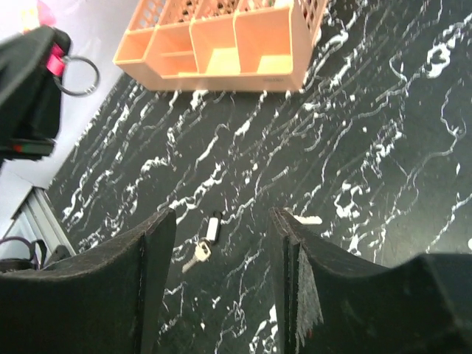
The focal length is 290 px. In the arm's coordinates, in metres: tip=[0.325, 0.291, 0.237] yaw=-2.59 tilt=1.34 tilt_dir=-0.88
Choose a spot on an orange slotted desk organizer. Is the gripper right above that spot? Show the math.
Orange slotted desk organizer: pixel (181, 44)
Going straight down, the gripper lands at: (323, 263)
Offset right in the picture ≈ -0.169 m
Offset up in the picture ≈ 0.359 m
Picture right, in the arm's axes = (cos(yaw), sin(yaw)) = (cos(-2.59), sin(-2.59)) = (-0.852, -0.524)
Picture up, in the arm's axes = (-sin(yaw), cos(yaw)) = (0.524, -0.852)
Move = offset right * picture right + offset up * picture up = -0.169 * (-0.852, -0.524) + 0.359 * (0.524, -0.852) = (0.332, -0.217) m
New position = tip + move = (0.325, 0.291) + (0.332, -0.217) = (0.657, 0.074) m
Distance to move = sqrt(0.332^2 + (-0.217)^2) = 0.397 m
Lined up (within 0.02 m)? 0.397 >= 0.02, so no
